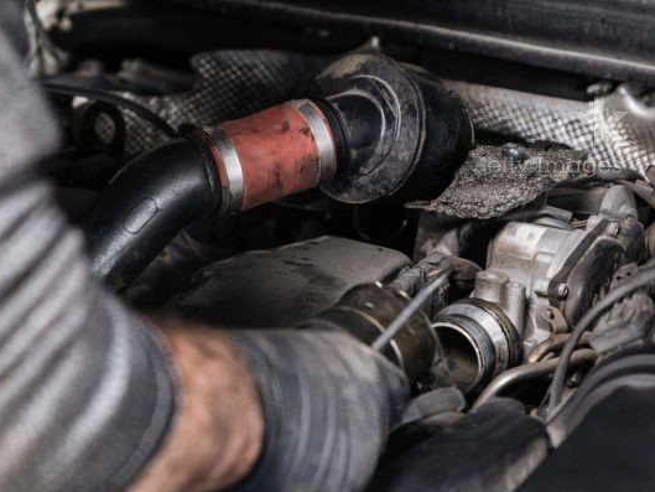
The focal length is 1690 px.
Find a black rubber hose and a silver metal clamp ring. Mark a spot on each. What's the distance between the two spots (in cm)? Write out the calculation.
Black rubber hose: at (149, 208), depth ≈ 130.7 cm
Silver metal clamp ring: at (229, 171), depth ≈ 133.1 cm
Offset in the image plane ≈ 6.9 cm
Depth offset = 133.1 − 130.7 = 2.4 cm
Straight-line distance = √(offset in the image plane² + depth offset²) = √(6.9² + 2.4²) = 7.3 cm
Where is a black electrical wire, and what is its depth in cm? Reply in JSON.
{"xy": [602, 307], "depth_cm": 120.9}
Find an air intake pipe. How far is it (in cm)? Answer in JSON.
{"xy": [284, 156], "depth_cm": 134.2}
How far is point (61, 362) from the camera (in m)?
0.925
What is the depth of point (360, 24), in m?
1.567
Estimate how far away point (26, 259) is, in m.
0.912
